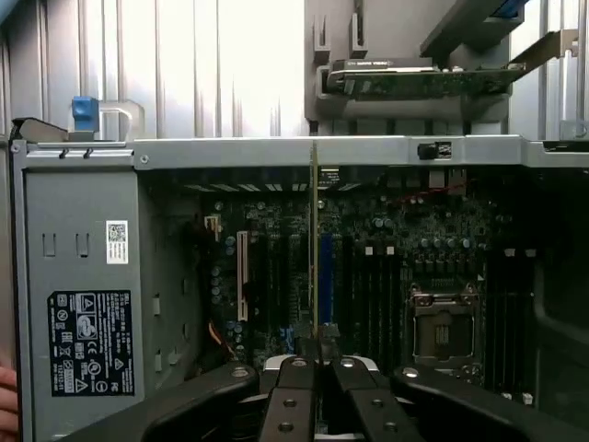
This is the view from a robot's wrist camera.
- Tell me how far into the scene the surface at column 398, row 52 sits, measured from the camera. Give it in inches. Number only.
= 14.3
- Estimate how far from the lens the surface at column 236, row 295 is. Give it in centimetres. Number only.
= 36.0
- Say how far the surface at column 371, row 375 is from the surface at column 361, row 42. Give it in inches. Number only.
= 12.9
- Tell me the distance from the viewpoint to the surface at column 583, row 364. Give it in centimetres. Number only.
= 30.1
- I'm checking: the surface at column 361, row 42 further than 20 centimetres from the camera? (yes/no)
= yes
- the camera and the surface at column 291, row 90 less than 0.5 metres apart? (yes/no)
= yes
